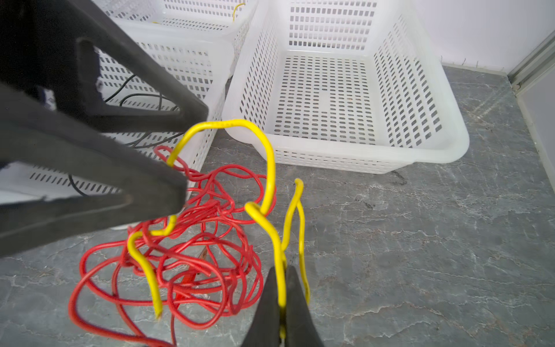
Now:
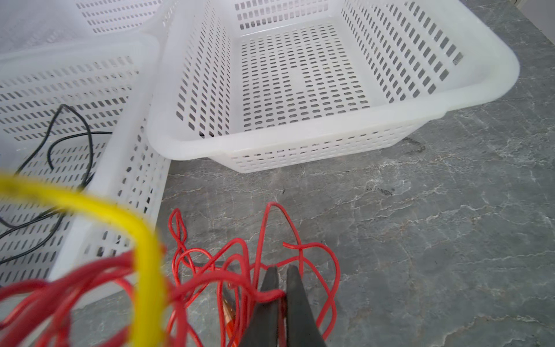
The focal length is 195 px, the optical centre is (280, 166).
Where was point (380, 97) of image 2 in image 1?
[384, 135]
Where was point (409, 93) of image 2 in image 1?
[404, 140]
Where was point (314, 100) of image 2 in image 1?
[334, 122]
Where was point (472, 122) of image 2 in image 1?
[447, 175]
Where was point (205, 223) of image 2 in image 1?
[231, 189]
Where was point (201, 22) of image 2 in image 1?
[264, 38]
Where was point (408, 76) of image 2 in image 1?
[407, 127]
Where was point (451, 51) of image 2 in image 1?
[436, 121]
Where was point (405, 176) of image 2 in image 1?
[386, 199]
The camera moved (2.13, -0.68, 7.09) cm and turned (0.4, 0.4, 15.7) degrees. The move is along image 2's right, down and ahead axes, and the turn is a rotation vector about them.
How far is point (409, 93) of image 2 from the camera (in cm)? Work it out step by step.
In image 1: (404, 140)
Lens distortion: small
With the camera's turn undone = (404, 140) rotated by (-0.4, -0.4, -15.7) degrees = (391, 109)
Disparity in x = 391 - 409 = -18 px
Pixels from centre = 391 - 280 = 111 px
Depth = (focal length * move right - pixels from centre * move ahead) / disparity = (195 * 2.13 - 111 * 7.09) / (-18) = (415.35 - 786.99) / (-18) = -371.64 / (-18) = 20.6 cm
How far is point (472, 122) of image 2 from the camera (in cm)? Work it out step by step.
In image 1: (447, 175)
Lens distortion: small
With the camera's turn undone = (447, 175) rotated by (-0.4, -0.4, -15.7) degrees = (441, 131)
Disparity in x = 441 - 472 = -31 px
Pixels from centre = 441 - 280 = 161 px
Depth = (focal length * move right - pixels from centre * move ahead) / disparity = (195 * 2.13 - 161 * 7.09) / (-31) = (415.35 - 1141.49) / (-31) = -726.14 / (-31) = 23.4 cm
